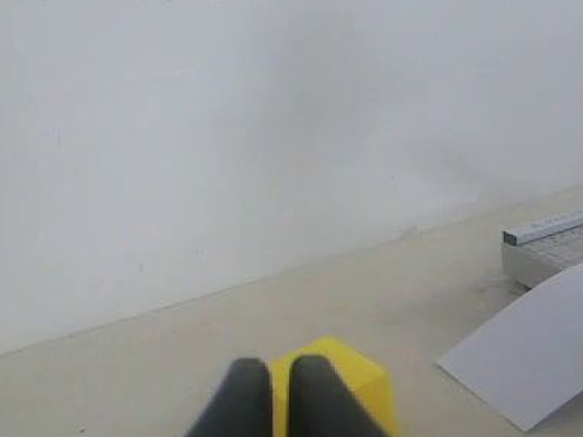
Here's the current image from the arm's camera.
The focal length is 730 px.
Relative to the camera, the spot at x=408, y=244 sits at a depth of 747 mm.
From the viewpoint, the spot at x=548, y=189 is farther than the spot at x=324, y=20 by approximately 154 mm.
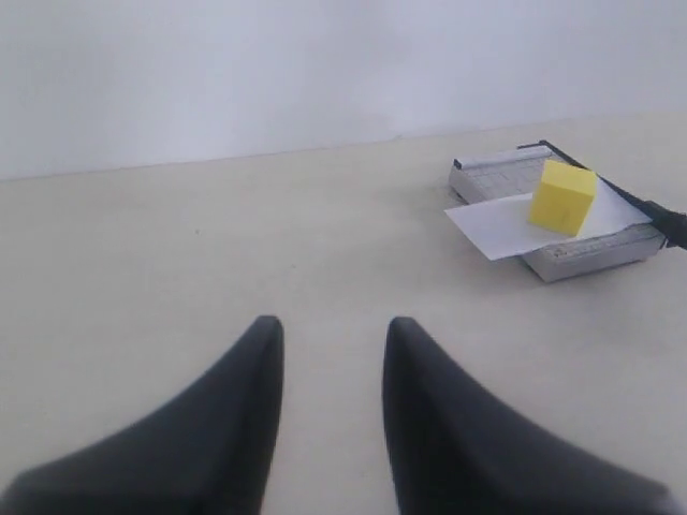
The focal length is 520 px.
Relative to the camera, the spot at x=184, y=130 sits at a depth of 727 mm.
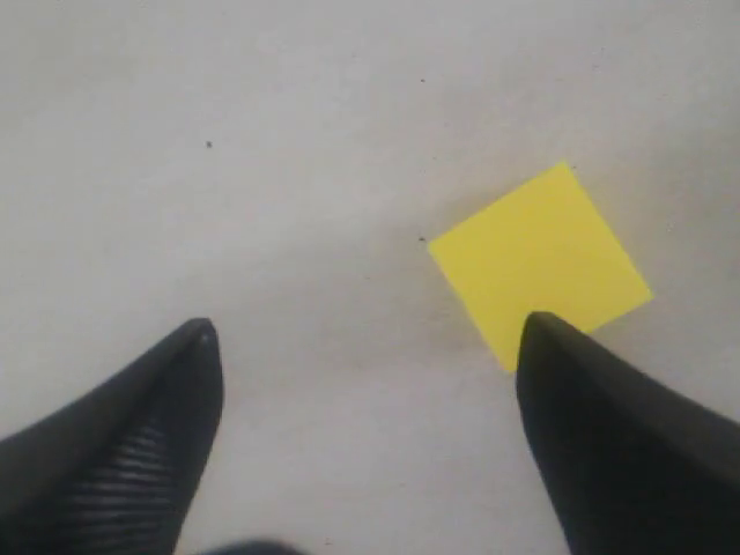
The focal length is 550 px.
Relative to the camera, the spot at x=568, y=532 sits at a depth of 96 mm.
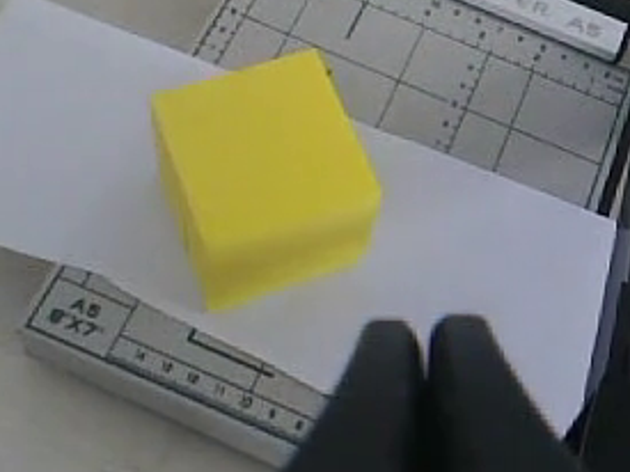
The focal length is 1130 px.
Relative to the camera, the spot at x=376, y=232 sits at a depth of 439 mm.
